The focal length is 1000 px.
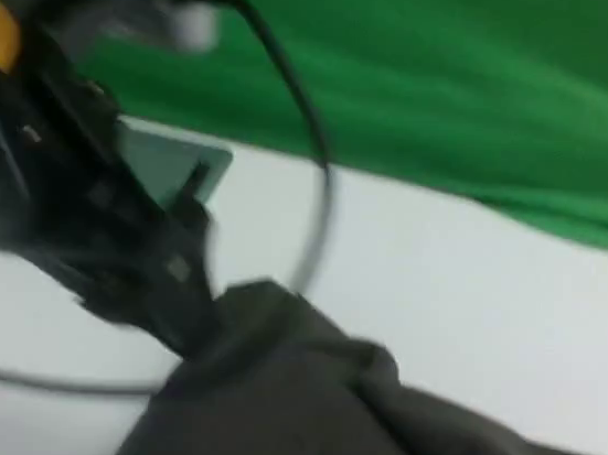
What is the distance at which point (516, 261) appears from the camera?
65.7 cm

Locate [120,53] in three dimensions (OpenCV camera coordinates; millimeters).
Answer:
(-134, -128, 734)

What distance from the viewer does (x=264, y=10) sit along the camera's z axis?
67.3 centimetres

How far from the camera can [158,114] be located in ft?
2.50

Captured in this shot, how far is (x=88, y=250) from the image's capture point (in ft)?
1.17

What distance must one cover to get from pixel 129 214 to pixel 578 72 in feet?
1.19

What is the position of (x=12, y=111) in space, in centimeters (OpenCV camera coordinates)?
(-10.0, -4.0, 34.0)

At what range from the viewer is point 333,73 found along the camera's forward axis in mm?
688

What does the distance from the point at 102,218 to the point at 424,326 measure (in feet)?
0.99

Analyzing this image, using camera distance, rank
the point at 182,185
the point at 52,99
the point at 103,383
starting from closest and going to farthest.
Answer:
the point at 52,99, the point at 103,383, the point at 182,185

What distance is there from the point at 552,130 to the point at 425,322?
0.15 metres

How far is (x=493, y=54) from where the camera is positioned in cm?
64.1

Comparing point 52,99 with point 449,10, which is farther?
point 449,10

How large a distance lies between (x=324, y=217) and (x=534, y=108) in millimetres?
148

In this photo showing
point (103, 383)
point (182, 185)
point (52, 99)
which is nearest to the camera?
point (52, 99)

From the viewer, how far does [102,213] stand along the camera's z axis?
0.36m

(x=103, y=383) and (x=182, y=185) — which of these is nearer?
(x=103, y=383)

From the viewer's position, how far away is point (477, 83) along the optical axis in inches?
25.87

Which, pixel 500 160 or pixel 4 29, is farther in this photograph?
pixel 500 160

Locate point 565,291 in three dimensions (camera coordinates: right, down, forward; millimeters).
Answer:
(162, 40, 639)

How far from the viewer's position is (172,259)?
0.38m

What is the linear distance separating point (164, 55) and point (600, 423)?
1.265ft

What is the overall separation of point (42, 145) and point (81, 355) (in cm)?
26.3
